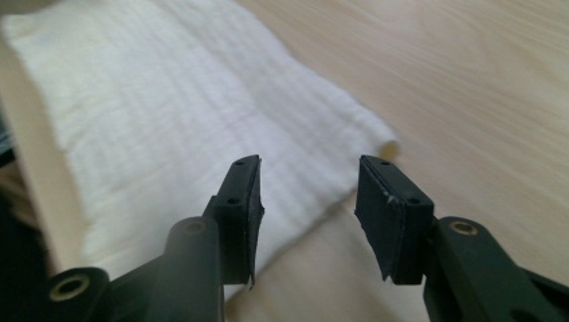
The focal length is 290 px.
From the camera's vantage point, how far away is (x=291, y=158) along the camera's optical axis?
5.86 inches

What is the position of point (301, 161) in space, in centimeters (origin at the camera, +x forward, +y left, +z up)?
(14.7, -0.9, -0.1)

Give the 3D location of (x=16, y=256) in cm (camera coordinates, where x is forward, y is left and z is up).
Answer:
(22.1, 20.4, -7.4)

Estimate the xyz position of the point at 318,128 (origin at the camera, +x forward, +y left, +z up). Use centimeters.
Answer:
(15.5, -1.8, 1.7)

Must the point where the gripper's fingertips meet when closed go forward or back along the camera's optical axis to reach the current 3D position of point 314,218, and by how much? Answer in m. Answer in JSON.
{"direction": "forward", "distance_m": 0.021}

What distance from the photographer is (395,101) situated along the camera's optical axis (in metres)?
0.155

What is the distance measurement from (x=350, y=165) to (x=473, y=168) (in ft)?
0.179

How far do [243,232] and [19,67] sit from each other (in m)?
0.269

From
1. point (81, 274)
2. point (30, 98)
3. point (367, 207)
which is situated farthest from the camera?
point (30, 98)

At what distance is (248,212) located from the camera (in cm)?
7.2

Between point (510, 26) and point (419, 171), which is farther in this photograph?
point (510, 26)

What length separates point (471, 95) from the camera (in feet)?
0.489

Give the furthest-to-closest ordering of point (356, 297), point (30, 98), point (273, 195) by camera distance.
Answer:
point (30, 98), point (273, 195), point (356, 297)

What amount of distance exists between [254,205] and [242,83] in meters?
0.114

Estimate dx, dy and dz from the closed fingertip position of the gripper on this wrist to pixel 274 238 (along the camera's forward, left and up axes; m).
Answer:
(0.020, 0.013, -0.028)

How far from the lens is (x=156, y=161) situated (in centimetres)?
16.2

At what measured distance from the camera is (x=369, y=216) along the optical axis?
0.088 meters

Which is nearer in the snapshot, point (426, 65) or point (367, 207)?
point (367, 207)

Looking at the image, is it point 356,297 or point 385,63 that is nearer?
point 356,297

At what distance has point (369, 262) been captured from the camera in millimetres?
121

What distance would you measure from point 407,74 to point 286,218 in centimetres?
10.4

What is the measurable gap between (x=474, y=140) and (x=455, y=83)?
35mm

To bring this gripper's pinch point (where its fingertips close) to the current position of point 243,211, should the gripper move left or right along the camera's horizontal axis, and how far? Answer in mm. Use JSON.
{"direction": "left", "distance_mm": 19}

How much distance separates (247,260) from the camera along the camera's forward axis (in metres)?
0.073

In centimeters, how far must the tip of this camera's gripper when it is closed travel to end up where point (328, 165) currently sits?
3.4

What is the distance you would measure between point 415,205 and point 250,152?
101 millimetres

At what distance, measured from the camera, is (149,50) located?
209 millimetres
